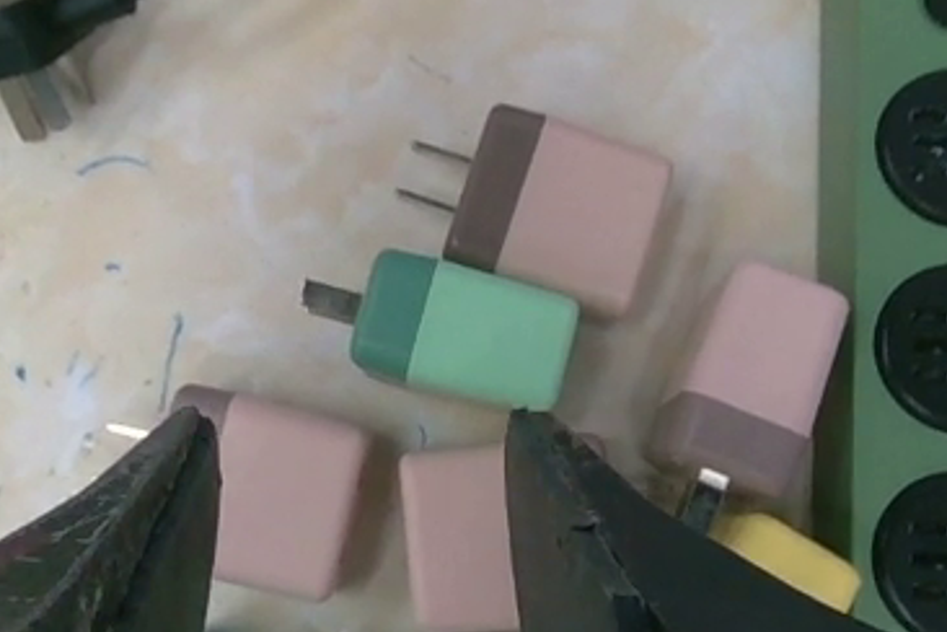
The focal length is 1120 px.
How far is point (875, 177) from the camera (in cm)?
25.0
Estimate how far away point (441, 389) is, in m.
0.238
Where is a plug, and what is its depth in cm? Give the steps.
Location: (464, 335)
Edge pixels: (303, 292), (569, 359)
Apparent size = √((569 - 303)² + (359 - 292)²) = 274 px
Real size ≈ 6.3 cm
Depth = focal length · real size / apparent size = 1120 · 6.3 / 274 = 25.8 cm
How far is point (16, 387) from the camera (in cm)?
28.5
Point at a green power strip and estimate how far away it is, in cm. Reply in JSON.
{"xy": [943, 180], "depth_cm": 24.6}
